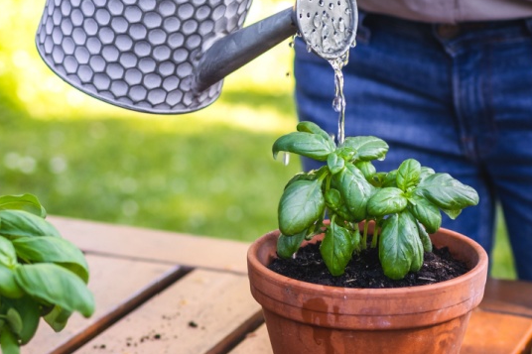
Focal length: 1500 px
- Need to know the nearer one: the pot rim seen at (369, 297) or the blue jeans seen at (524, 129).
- The pot rim.
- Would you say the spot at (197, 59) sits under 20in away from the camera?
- no
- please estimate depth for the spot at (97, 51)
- About 107.0cm from the camera.
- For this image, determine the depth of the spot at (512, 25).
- Around 140.8cm.
